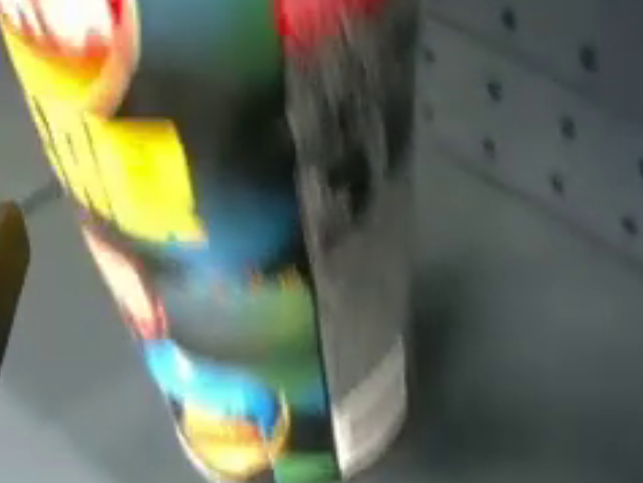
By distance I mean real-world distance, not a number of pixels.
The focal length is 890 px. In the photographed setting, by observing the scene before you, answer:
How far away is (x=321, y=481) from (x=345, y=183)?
0.325 feet

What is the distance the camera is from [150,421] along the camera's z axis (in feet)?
0.764

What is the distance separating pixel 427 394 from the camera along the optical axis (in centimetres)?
23.2

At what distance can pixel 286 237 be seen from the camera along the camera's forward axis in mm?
130

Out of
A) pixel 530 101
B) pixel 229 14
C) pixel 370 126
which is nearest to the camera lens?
pixel 229 14

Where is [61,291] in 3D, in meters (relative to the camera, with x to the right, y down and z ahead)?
(-0.077, 0.015, 0.261)

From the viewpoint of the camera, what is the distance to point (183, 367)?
0.537 ft

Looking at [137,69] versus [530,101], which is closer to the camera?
[137,69]

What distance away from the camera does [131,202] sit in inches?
4.83

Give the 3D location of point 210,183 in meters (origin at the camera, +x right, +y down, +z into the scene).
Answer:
(-0.015, -0.007, 0.117)

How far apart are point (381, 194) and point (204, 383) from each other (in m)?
0.054

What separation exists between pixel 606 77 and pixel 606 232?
0.051 meters

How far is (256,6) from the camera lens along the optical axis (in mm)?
97

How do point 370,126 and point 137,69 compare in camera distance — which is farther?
point 370,126

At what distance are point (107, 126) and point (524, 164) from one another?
174mm

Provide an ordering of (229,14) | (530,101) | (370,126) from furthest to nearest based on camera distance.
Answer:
(530,101) → (370,126) → (229,14)

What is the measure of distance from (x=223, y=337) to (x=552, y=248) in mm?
137

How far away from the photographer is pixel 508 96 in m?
0.250

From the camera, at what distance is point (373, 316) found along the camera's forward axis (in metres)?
0.162

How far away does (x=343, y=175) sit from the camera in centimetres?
12.6

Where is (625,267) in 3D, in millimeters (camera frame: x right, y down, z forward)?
(85, 8, 252)

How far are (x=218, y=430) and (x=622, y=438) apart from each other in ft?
0.340

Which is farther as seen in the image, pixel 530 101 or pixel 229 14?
pixel 530 101
